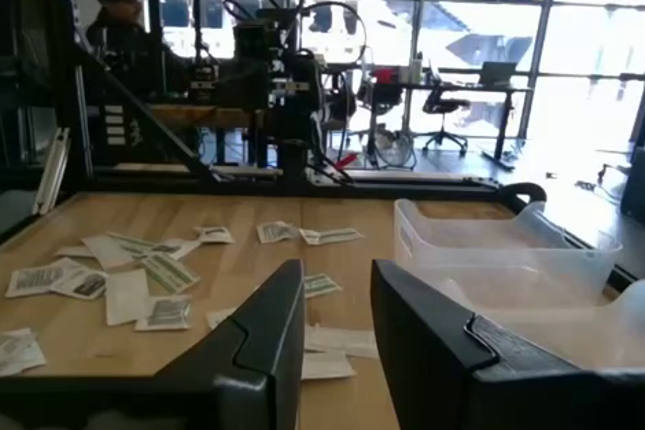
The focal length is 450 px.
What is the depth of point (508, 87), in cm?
396.9
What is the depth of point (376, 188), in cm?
77.3
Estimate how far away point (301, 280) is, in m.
0.093
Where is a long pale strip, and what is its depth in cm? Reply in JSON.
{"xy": [129, 300], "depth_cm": 43.9}
